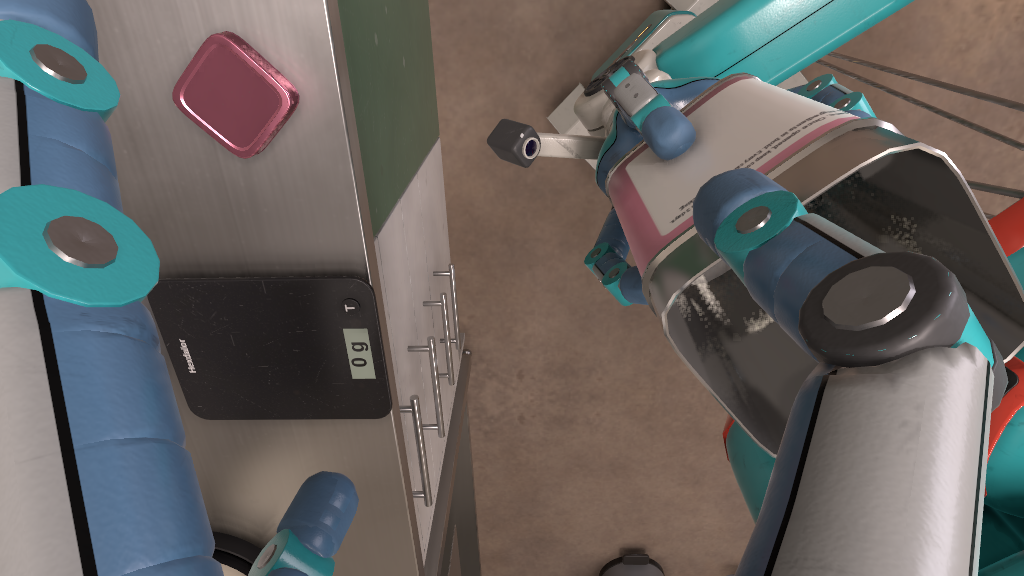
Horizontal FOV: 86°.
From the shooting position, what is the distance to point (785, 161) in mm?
140

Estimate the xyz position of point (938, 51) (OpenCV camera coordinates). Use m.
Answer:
(0.969, -0.538, 1.259)

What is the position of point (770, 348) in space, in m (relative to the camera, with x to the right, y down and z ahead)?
(0.094, 0.022, 0.202)

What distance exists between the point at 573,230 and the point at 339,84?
1.069 meters

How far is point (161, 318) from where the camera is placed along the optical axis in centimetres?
54.0

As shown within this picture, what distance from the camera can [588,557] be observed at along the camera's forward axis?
2084mm

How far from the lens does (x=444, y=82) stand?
4.309 feet

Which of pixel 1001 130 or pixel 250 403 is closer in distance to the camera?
pixel 250 403

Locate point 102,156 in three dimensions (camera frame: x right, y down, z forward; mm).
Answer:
(-47, -15, 63)

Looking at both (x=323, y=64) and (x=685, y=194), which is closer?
(x=685, y=194)

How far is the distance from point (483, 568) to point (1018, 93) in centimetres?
217.0

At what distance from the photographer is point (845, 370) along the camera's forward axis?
0.182 ft

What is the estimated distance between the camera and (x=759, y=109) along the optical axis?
17.5 cm

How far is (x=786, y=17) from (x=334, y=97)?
1.101ft

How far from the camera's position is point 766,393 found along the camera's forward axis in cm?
18.6

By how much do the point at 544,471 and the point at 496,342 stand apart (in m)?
0.543

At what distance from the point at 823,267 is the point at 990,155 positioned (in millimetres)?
1758

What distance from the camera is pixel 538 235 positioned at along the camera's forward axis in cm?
148.8

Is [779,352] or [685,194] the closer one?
[685,194]

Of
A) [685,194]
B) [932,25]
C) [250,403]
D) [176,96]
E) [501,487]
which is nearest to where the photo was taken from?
[685,194]

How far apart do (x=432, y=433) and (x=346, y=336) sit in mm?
584

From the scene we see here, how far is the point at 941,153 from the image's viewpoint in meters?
0.118

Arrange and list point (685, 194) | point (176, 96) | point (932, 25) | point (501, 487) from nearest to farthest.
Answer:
point (685, 194), point (176, 96), point (932, 25), point (501, 487)
